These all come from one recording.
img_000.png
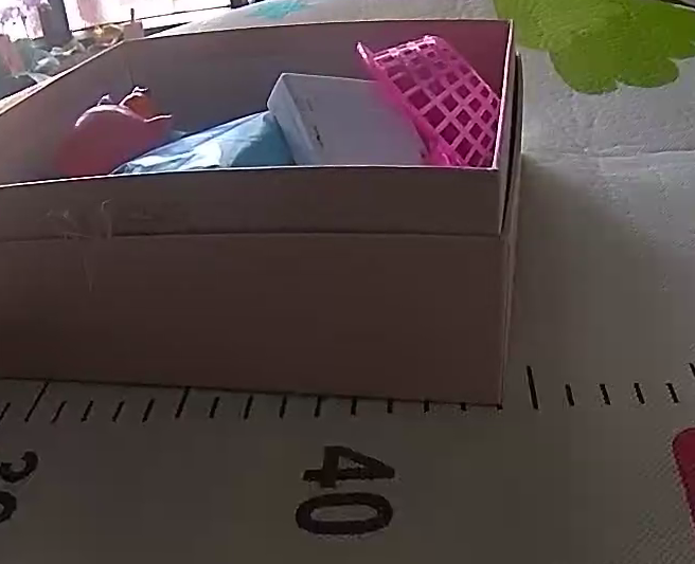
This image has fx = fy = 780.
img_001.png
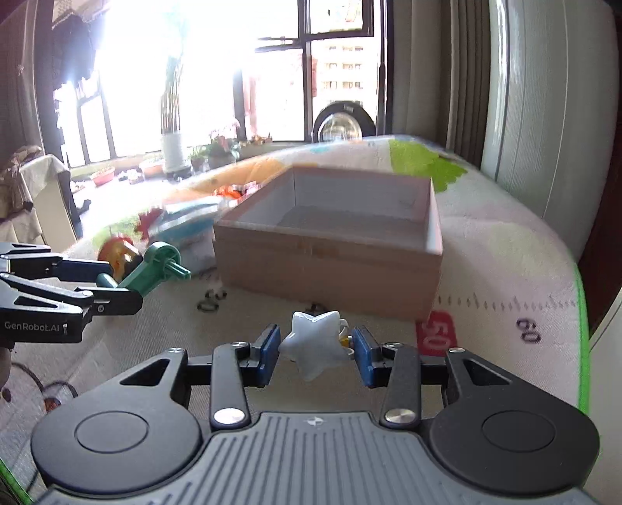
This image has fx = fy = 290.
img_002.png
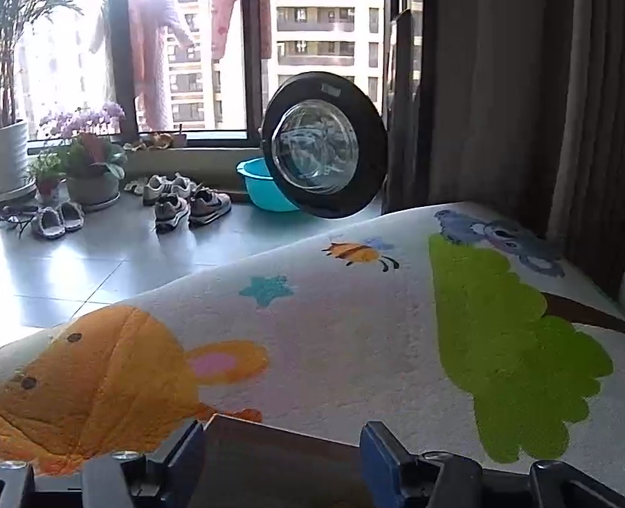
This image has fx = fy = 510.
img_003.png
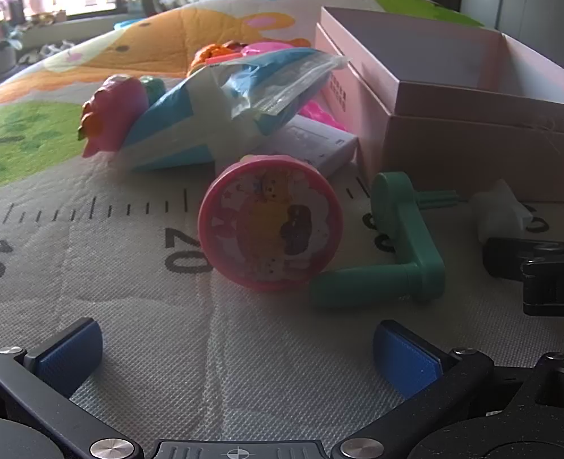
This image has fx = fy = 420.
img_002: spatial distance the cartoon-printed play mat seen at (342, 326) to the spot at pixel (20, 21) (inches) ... 103.8
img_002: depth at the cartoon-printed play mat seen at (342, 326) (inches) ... 16.5
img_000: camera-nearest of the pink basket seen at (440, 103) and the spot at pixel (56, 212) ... spot at pixel (56, 212)
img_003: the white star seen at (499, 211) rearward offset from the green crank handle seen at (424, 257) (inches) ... 1.2
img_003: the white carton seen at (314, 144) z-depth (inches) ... 9.1
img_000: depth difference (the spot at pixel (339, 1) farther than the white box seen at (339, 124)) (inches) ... 10.9
